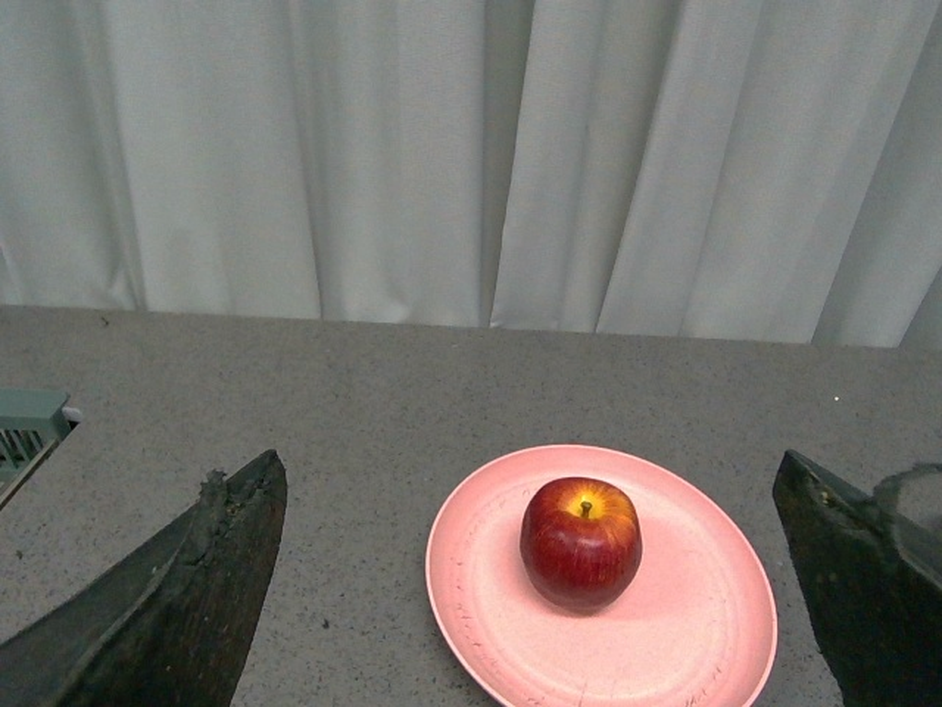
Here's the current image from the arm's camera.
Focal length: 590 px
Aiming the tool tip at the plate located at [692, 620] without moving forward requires 13.6 cm right and 27.1 cm down.
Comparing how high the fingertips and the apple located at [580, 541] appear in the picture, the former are higher.
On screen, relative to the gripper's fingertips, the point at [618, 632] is lower.
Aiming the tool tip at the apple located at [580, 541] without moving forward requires 5.6 cm right and 19.9 cm down.
